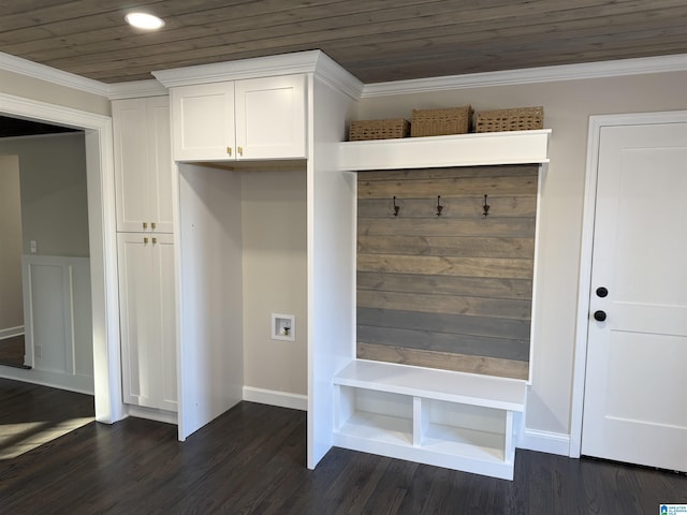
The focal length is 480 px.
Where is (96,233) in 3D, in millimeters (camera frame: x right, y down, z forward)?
(-1727, -169, 3340)

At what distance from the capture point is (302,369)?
361 cm

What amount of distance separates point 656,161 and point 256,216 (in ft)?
8.58

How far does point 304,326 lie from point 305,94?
1.70m

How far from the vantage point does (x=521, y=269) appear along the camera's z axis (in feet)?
9.59

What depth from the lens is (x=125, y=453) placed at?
300cm

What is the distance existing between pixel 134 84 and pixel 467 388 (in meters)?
2.90

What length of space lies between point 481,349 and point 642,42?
6.15 feet

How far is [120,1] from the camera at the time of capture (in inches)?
77.4

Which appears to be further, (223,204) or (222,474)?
(223,204)

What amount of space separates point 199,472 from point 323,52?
2478 mm

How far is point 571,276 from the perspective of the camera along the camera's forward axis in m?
2.89

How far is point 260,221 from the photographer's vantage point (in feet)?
11.9

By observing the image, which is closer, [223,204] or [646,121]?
[646,121]

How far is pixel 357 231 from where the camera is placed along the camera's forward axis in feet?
10.7

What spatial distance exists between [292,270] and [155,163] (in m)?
1.20

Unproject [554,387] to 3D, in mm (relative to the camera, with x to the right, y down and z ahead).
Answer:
(1312, 811, 2977)

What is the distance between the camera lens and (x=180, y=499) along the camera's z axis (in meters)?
2.54

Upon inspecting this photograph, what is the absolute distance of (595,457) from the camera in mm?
2932

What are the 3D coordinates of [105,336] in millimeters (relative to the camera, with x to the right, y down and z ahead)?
(-1698, 563, 3416)
